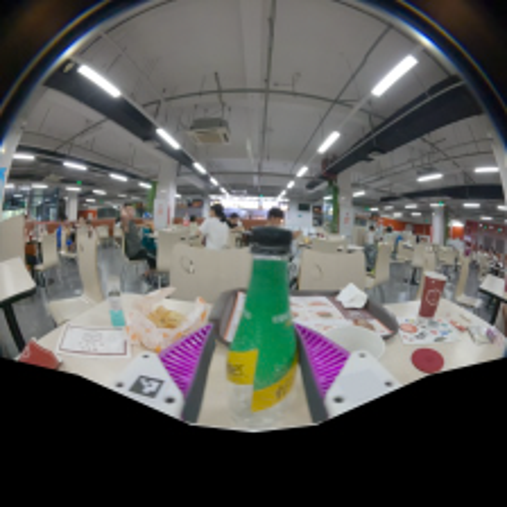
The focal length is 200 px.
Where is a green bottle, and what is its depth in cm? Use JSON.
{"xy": [263, 354], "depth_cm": 12.9}
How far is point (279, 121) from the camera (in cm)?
391.8
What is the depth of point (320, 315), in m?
0.477
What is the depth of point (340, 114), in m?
3.193
